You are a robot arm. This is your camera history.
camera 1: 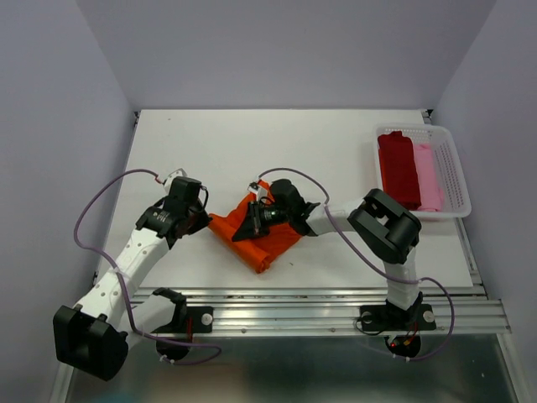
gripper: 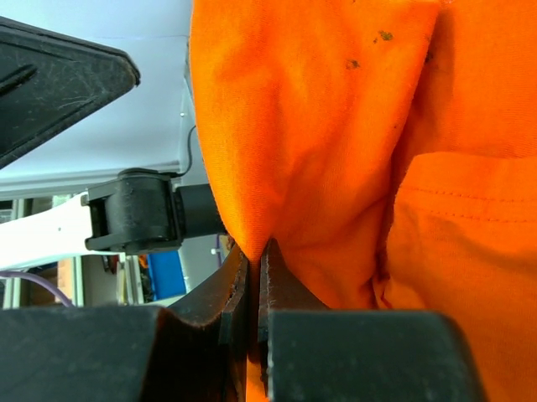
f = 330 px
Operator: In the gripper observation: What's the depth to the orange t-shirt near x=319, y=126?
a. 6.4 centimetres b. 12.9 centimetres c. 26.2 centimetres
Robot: b
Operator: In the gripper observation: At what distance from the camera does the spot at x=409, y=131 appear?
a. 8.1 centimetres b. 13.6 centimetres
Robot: b
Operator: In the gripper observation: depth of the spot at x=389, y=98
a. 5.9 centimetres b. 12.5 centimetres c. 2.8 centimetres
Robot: b
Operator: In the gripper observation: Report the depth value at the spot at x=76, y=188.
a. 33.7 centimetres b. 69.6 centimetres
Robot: b
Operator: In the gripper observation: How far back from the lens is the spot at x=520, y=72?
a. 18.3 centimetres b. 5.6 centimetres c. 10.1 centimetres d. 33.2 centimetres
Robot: c
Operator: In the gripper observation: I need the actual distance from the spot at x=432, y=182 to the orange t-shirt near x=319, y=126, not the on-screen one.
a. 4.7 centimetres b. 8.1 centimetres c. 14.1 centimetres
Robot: a
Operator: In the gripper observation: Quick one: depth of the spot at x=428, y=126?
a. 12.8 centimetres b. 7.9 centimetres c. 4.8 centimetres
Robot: a
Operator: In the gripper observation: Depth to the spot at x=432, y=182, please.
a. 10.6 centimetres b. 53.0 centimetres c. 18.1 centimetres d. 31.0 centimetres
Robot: a
